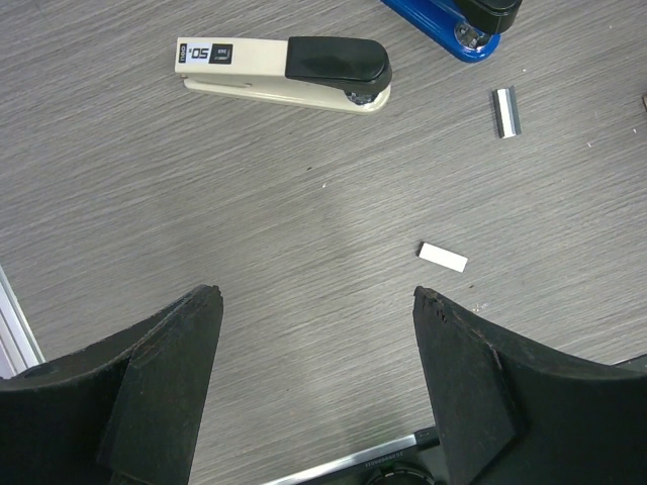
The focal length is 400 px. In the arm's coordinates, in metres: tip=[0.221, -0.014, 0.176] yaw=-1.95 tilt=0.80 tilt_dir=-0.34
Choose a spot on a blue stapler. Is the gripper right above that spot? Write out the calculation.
Blue stapler: at (475, 27)
Where the gripper would land: (326, 251)
Offset right in the picture ≈ 0.097 m
Offset up in the picture ≈ 0.150 m
Picture right, in the arm's axes = (cos(yaw), sin(yaw)) = (cos(-1.95), sin(-1.95)) = (-0.370, -0.929)
Picture up, in the arm's axes = (-sin(yaw), cos(yaw)) = (0.929, -0.370)
Move = offset right * picture right + offset up * picture up = 0.097 * (-0.370, -0.929) + 0.150 * (0.929, -0.370) = (0.103, -0.146) m
Goal = tip + move = (0.221, -0.014) + (0.103, -0.146) = (0.324, -0.160) m
Distance to move = sqrt(0.103^2 + (-0.146)^2) = 0.179 m
Lined up (within 0.02 m)? 0.179 >= 0.02, so no
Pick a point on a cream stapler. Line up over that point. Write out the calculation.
Cream stapler: at (325, 73)
Where the gripper would land: (326, 251)
Offset right in the picture ≈ 0.000 m
Offset up in the picture ≈ 0.115 m
Picture right, in the arm's axes = (cos(yaw), sin(yaw)) = (cos(-1.95), sin(-1.95)) = (-0.370, -0.929)
Picture up, in the arm's axes = (-sin(yaw), cos(yaw)) = (0.929, -0.370)
Move = offset right * picture right + offset up * picture up = 0.000 * (-0.370, -0.929) + 0.115 * (0.929, -0.370) = (0.107, -0.043) m
Goal = tip + move = (0.221, -0.014) + (0.107, -0.043) = (0.328, -0.057) m
Distance to move = sqrt(0.107^2 + (-0.043)^2) = 0.115 m
Already lined up (within 0.02 m)? 0.115 >= 0.02, so no
